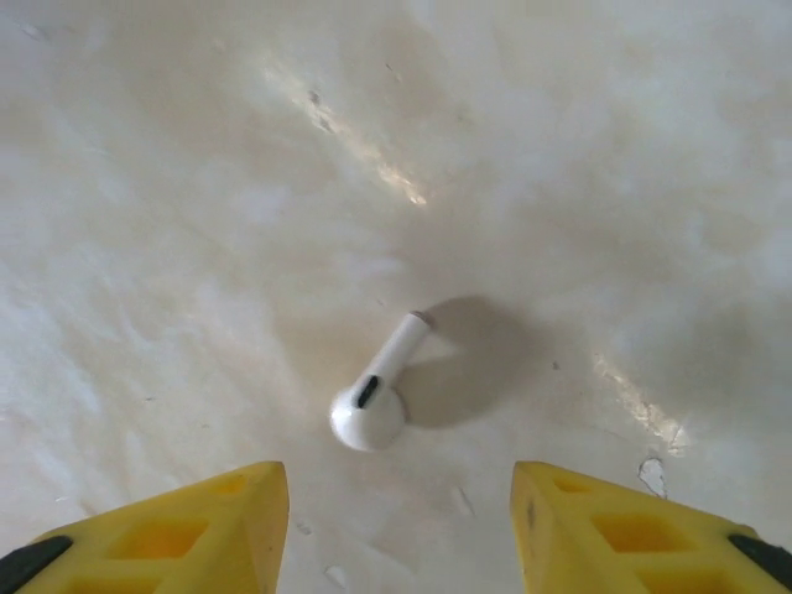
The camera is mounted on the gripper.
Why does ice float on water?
Ice floats because it is less dense than liquid water.
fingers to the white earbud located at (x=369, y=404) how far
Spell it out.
three centimetres
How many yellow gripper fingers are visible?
There are two yellow gripper fingers.
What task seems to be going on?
The gripper seems to be about to pick up a white earbud.
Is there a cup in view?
No, there isn't.
